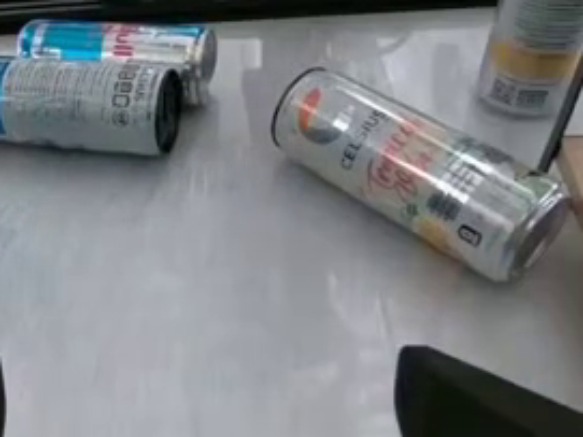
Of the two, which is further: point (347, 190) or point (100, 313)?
point (347, 190)

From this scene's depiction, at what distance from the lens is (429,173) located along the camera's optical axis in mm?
377

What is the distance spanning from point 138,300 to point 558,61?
0.282 meters

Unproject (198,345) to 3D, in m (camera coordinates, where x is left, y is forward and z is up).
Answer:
(0.048, 0.353, -0.065)

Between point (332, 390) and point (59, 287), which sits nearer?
point (332, 390)

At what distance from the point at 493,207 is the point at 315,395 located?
123 mm

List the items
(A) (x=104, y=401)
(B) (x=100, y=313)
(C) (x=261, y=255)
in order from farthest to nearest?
(C) (x=261, y=255) > (B) (x=100, y=313) > (A) (x=104, y=401)

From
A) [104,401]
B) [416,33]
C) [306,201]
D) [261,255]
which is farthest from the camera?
[416,33]

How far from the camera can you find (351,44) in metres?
0.558

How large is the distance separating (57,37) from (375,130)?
22.7cm

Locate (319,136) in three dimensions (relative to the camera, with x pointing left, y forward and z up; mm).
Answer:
(-13, 409, 45)

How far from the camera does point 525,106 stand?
48.0cm

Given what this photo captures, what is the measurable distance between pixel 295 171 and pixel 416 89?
0.119m

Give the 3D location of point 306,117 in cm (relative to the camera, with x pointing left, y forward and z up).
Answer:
(-0.6, 41.3, 5.7)

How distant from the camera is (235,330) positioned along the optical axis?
36.1 cm

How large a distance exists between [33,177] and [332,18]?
0.907 ft

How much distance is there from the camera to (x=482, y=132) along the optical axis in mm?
481

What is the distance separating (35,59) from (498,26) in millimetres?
289

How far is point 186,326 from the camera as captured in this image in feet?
1.187

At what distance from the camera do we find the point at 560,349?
0.363m

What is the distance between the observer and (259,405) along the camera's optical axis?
13.01 inches

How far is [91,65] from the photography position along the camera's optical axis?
0.435m

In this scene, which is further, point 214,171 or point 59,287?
point 214,171
